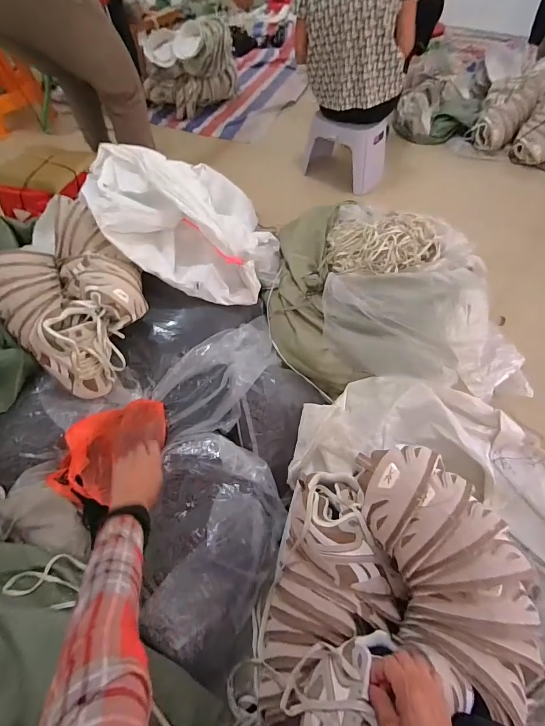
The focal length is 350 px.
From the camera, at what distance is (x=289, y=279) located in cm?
106.2

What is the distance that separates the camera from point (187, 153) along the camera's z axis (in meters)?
1.789

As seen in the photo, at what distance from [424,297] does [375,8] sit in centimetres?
101.2

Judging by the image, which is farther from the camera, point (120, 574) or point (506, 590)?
point (506, 590)

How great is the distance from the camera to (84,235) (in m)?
0.888

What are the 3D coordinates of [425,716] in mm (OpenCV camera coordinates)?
(151, 349, 348)

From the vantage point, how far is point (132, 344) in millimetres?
933

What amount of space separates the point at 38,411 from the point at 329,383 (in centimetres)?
71.5

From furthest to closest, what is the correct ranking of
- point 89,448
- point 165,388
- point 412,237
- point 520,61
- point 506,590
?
point 520,61
point 412,237
point 165,388
point 89,448
point 506,590

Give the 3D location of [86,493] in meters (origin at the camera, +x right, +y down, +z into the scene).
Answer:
(-0.387, 0.271, 0.735)

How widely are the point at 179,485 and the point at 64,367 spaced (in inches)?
14.69

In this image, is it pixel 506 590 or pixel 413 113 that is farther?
pixel 413 113

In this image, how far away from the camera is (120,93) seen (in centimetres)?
125.7

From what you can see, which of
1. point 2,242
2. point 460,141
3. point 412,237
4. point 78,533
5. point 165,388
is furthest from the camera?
point 460,141

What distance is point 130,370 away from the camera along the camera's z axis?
90.6 centimetres

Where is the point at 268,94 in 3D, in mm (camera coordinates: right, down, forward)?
(-27, -1654, 2166)

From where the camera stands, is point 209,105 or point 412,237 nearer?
point 412,237

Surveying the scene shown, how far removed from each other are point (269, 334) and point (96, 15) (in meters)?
1.046

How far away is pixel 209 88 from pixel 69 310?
1.947 metres

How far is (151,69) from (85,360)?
231.6cm

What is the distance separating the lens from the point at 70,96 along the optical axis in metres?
1.342

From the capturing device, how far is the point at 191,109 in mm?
2062

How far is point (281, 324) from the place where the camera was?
1.013 metres
